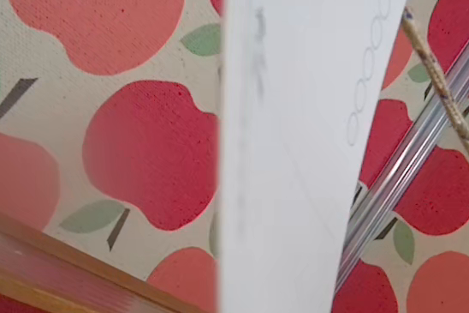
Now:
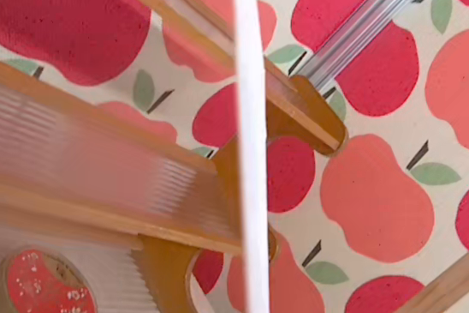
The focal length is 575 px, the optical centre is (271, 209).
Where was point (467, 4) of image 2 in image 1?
[427, 233]
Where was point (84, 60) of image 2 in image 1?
out of view
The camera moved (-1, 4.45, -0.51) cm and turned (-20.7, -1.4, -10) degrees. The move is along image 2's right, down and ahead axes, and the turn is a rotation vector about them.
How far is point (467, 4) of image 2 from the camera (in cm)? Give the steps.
Same point in image 1: (427, 233)
Lens distortion: small, but non-square pixels can throw off triangulation
Depth ≈ 80.4 cm
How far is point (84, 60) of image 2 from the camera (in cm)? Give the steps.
Same point in image 1: out of view, so can't triangulate
Depth ≈ 63.3 cm
